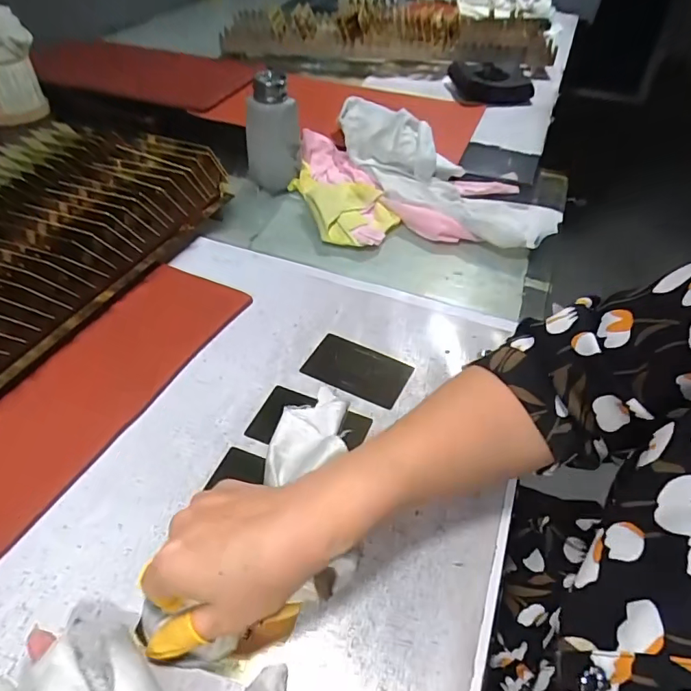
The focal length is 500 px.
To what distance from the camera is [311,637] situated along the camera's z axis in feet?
0.913

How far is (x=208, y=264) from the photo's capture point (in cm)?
51.7

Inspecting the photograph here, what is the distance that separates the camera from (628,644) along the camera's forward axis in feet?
0.567

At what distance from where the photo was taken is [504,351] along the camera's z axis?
0.313 m

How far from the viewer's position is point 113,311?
17.92 inches

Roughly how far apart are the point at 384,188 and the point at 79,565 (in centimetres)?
49.8

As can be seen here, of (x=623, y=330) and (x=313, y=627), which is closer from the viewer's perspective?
(x=623, y=330)

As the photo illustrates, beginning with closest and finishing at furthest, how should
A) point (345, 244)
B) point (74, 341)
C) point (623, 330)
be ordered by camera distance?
point (623, 330), point (74, 341), point (345, 244)

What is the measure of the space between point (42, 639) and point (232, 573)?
0.360 ft

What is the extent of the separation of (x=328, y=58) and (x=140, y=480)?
2.916 ft

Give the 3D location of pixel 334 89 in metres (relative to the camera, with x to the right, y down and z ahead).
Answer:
(-0.020, -0.442, 0.856)

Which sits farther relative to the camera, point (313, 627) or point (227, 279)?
point (227, 279)

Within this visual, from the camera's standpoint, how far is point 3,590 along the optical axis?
0.960 ft

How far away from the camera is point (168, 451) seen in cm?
36.0

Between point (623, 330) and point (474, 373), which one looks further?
point (474, 373)

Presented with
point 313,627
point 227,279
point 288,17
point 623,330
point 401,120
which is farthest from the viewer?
point 288,17

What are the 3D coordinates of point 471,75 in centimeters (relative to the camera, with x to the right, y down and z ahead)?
(20.5, -43.8, 80.2)

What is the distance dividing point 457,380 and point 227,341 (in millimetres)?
220

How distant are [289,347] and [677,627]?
330 mm

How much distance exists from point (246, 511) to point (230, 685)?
0.313 ft

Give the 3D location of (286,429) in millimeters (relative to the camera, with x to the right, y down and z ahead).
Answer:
(-43, 62, 366)

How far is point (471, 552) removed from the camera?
1.032 feet

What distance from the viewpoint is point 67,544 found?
1.023ft
